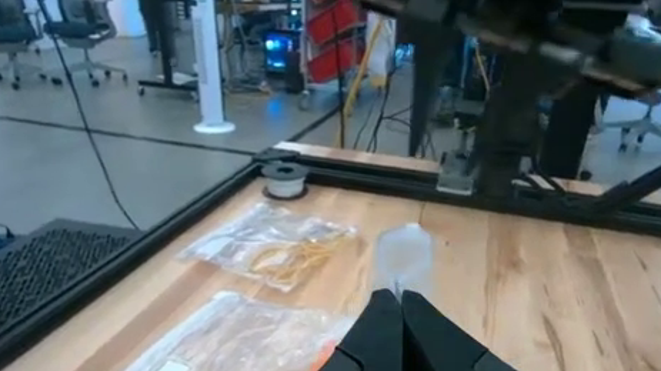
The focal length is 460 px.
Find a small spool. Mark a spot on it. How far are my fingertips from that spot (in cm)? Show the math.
Where the fingertips would meet: pixel (399, 316), depth: about 11.0 cm
Small spool: pixel (284, 174), depth: about 67.6 cm
Forward = object depth - fingertip depth = 67.6 - 11.0 = 56.6 cm
Right of the fingertips: about -11.5 cm
Down from the fingertips: about -10.8 cm
Straight-line distance = sqrt(forward^2 + right^2 + down^2) = sqrt(56.6^2 + (-11.5)^2 + (-10.8)^2) = 58.8 cm
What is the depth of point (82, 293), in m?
0.428
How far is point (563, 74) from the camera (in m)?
0.243
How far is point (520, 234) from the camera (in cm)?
60.4
